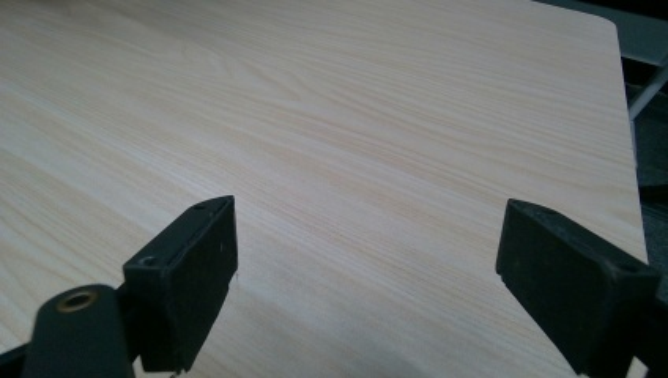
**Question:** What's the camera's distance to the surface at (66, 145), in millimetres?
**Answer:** ~192 mm

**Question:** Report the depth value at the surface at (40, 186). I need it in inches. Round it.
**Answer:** ~7 in

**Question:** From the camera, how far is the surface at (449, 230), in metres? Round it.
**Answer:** ~0.17 m

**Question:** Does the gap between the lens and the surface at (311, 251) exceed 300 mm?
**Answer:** No

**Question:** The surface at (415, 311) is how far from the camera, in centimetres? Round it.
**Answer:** ~14 cm

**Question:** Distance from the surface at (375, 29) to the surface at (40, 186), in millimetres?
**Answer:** ~292 mm

